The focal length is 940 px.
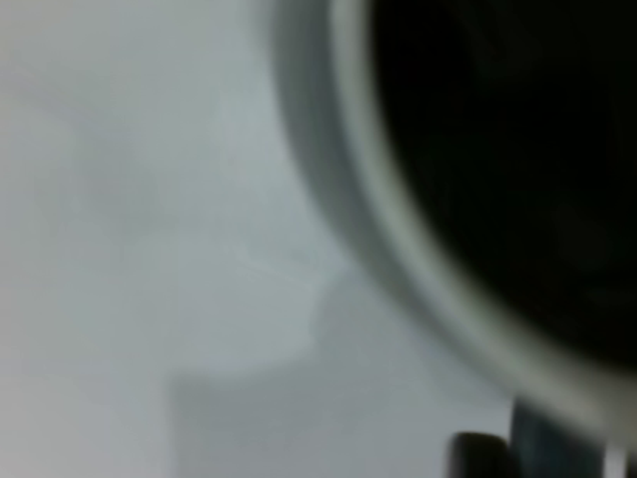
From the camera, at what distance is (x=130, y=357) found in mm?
197

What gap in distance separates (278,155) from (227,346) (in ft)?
0.137

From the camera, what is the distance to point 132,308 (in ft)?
0.641

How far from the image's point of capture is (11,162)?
0.190m

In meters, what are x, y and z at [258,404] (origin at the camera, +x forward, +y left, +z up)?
(0.200, 0.013, -0.035)

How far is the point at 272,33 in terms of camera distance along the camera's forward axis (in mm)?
189

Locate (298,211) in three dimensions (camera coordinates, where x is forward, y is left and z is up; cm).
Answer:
(19.3, 0.4, 0.6)

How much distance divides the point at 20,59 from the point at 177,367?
2.75 inches

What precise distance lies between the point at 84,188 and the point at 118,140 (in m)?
0.012

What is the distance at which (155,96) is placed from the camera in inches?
7.43

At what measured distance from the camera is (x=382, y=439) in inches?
7.98

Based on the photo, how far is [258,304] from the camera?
197mm

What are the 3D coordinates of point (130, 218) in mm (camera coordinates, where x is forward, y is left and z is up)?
(193, 38, 4)

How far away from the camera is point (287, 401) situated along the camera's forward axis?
0.200 m

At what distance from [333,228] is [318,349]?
0.085 ft

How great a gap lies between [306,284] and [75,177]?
5.2cm

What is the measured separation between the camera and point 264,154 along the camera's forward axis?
19.1 cm

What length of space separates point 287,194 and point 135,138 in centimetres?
3.3
